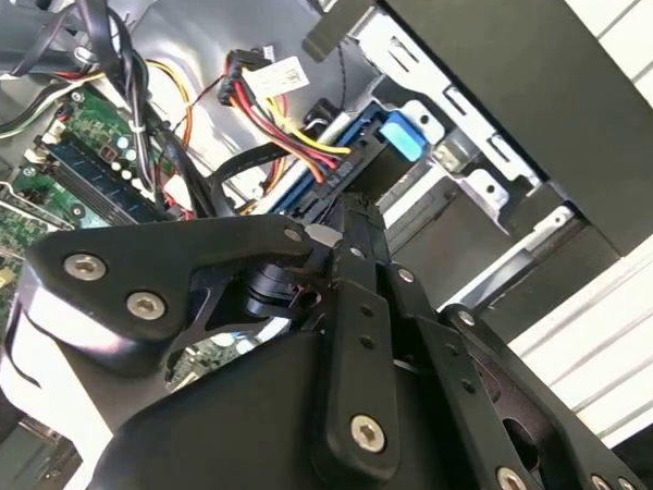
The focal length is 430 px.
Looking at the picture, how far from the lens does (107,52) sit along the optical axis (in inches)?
7.87

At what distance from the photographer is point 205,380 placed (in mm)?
67

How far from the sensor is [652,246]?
32.5 centimetres

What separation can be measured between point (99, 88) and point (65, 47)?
48mm

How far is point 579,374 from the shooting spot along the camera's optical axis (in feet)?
1.207

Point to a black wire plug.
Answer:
[344,169]

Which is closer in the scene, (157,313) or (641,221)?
(157,313)

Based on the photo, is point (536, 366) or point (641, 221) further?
point (536, 366)

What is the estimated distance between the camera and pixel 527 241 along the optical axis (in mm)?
155

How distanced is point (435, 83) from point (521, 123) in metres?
0.030

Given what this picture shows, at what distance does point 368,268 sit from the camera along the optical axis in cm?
11.9

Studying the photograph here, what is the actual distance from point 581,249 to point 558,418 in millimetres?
77

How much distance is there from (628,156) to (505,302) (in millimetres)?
62

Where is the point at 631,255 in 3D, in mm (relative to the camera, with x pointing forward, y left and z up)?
(329, -235, -8)

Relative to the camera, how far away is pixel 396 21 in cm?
13.3

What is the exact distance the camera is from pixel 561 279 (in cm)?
15.2

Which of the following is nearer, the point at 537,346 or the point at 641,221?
the point at 641,221

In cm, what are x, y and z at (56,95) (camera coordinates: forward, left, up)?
(28.7, 18.1, 10.0)
